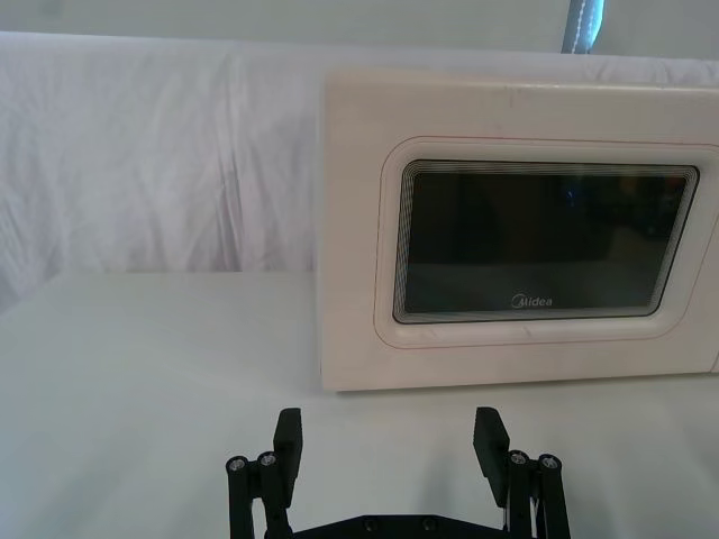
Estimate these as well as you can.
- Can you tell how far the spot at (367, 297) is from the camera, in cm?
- ~33.0cm
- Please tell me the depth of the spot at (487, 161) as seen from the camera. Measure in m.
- ~0.295m
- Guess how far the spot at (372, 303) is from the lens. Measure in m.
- ~0.333m
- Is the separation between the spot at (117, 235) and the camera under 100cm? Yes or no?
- yes
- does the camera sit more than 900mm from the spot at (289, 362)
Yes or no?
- no
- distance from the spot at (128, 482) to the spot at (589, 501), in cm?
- ~31.0cm
